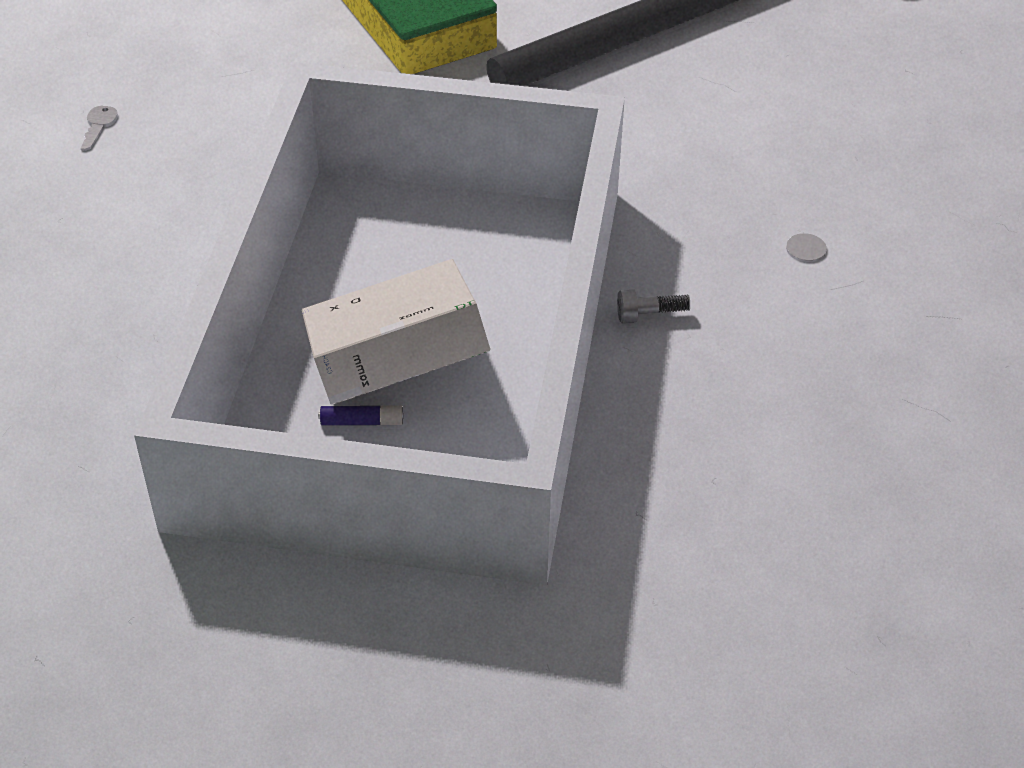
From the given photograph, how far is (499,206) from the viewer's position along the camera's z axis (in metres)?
0.993

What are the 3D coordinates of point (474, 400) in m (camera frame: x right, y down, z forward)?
(-0.020, 0.009, 0.884)

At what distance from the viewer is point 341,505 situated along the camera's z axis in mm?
784

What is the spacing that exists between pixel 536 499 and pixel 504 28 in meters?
0.475

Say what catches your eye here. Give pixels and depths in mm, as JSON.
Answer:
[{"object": "bolt", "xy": [648, 305], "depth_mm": 921}, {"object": "key", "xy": [97, 123], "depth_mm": 1045}]

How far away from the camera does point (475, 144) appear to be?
97.7cm

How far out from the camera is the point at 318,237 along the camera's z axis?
38.29 inches

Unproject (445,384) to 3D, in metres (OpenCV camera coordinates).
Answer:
(-0.037, 0.000, 0.892)

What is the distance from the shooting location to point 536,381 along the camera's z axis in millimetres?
894

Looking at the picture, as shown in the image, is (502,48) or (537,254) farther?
(502,48)

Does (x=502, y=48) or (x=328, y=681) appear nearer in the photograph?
(x=328, y=681)

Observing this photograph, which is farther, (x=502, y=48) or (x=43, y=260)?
(x=502, y=48)

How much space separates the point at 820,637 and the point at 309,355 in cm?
32.0

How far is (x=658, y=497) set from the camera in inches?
33.19

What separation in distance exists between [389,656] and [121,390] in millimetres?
232

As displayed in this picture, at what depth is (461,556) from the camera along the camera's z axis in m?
0.798

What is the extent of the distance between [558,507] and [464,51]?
15.83 inches

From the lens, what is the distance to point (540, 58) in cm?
106.5
